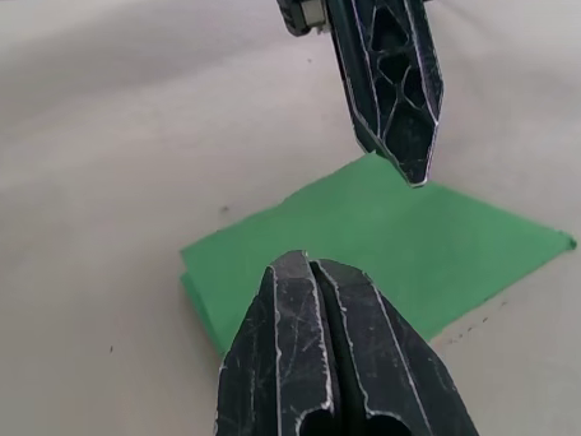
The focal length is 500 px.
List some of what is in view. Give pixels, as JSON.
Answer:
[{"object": "paper", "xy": [407, 235]}]

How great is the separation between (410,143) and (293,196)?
0.263 ft

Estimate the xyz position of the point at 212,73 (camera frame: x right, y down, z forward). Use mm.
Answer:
(-43, -79, 271)

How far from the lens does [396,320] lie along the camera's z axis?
0.072 metres

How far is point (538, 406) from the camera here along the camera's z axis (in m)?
0.170

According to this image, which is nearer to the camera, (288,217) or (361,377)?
(361,377)

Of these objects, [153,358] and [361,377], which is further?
[153,358]

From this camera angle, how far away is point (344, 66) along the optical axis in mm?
152

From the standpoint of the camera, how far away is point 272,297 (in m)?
0.076

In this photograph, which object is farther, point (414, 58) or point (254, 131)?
point (254, 131)

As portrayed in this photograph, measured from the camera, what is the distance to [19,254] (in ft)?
0.693

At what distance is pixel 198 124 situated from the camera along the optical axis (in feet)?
0.820

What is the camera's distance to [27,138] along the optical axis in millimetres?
249

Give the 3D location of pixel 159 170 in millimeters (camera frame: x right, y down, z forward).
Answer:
(-61, -22, 233)

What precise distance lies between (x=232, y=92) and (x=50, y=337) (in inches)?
5.79

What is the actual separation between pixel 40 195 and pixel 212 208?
8.3 cm

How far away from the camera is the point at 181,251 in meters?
0.203

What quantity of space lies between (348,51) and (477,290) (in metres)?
0.102
